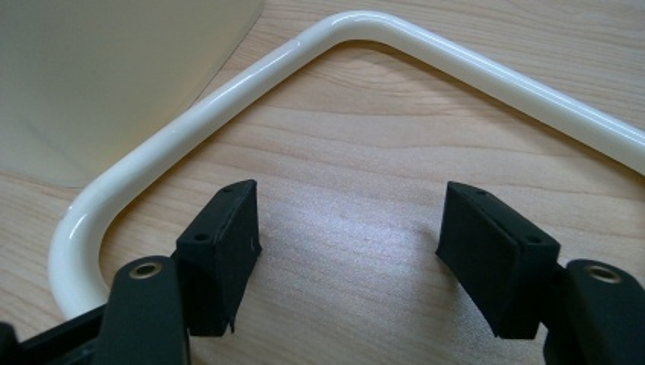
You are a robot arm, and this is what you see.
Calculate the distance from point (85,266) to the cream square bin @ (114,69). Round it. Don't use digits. Six centimetres.
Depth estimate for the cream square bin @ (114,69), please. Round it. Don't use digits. Ten centimetres.
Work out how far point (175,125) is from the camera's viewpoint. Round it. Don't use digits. Twelve centimetres.
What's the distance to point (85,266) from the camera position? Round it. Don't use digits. Ten centimetres.
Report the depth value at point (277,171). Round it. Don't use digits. Twelve centimetres.
